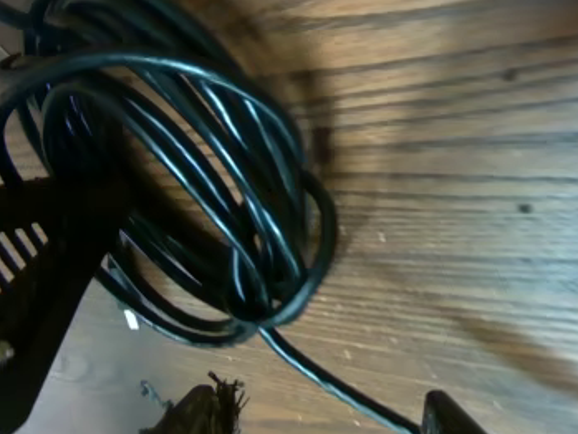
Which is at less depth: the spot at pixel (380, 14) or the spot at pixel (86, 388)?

spot at pixel (380, 14)

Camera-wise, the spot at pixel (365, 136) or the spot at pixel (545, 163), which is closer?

spot at pixel (545, 163)

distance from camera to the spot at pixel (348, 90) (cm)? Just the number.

13.5

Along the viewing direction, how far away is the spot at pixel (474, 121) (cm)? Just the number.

12.2

